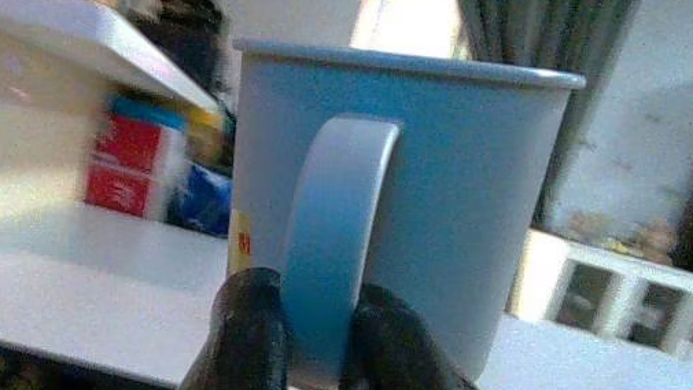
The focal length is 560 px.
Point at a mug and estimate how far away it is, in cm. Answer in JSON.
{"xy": [368, 140], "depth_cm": 9.3}
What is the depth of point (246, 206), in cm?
12.8
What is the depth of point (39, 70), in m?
0.831
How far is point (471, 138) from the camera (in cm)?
10.5
